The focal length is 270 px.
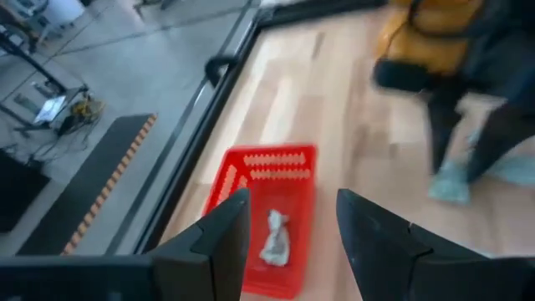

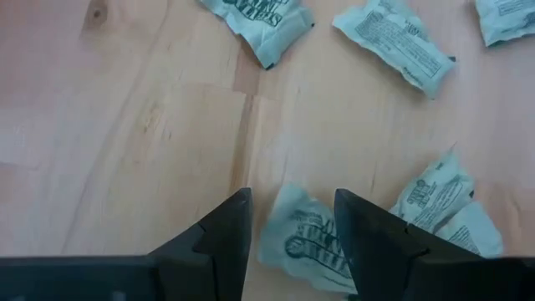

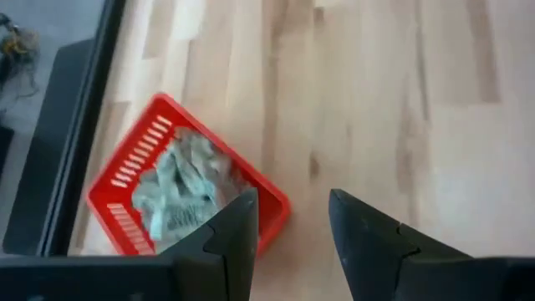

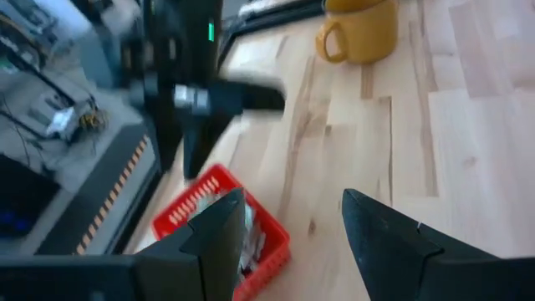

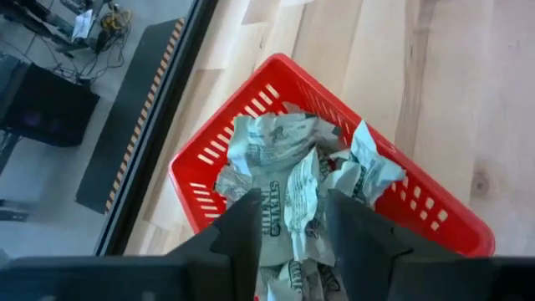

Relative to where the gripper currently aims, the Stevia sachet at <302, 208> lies 0.6cm to the right and 1.5cm down.
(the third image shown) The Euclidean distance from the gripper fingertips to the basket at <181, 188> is 12.7cm.
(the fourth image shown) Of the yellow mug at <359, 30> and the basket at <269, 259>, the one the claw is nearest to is the basket.
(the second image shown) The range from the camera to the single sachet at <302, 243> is 10.7cm.
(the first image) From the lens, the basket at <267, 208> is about 32.2cm away.
